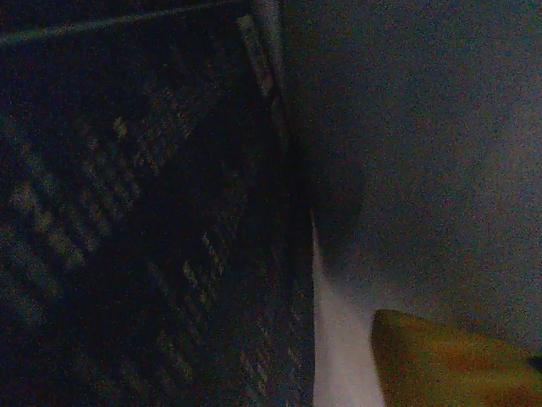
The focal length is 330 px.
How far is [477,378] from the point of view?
5.7 centimetres

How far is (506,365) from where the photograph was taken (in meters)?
0.062

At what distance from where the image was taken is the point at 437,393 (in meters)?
0.059

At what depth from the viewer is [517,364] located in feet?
0.201

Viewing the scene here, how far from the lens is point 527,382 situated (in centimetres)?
5.7
